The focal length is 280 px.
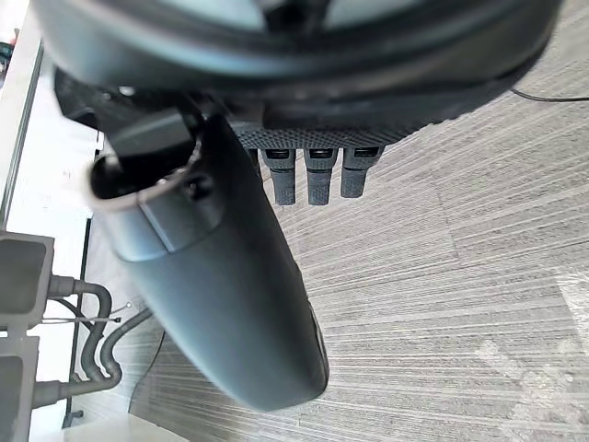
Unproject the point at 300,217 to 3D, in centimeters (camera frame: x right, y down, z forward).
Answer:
(0.4, -2.7, 90.1)

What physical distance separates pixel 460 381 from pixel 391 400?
164mm

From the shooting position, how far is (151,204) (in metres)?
0.044

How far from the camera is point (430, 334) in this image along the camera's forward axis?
1.934 ft

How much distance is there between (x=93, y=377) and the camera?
0.948m

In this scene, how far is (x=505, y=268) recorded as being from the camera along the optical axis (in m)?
0.514

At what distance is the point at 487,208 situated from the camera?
548 millimetres

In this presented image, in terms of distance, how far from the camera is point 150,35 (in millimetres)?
38

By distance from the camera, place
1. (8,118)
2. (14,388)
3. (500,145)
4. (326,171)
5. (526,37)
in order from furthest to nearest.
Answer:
(8,118) → (14,388) → (500,145) → (326,171) → (526,37)

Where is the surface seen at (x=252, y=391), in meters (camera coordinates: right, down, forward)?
(-0.011, 0.039, 0.066)

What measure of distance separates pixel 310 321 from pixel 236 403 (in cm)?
112.8

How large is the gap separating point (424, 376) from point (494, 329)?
0.573 ft

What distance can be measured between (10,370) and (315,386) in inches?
41.83

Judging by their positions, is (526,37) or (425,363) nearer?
(526,37)

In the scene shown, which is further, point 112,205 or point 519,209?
point 519,209

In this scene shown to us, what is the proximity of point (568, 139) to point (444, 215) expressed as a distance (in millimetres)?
239

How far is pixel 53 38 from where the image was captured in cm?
4.0

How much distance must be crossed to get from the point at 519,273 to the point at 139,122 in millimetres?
628

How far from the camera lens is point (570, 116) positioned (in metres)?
0.477

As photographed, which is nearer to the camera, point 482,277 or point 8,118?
point 482,277

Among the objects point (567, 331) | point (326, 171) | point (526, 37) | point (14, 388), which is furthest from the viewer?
point (14, 388)

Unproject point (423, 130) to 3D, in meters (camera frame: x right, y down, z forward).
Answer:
(0.297, -0.229, 0.659)

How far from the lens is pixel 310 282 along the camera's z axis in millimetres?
836
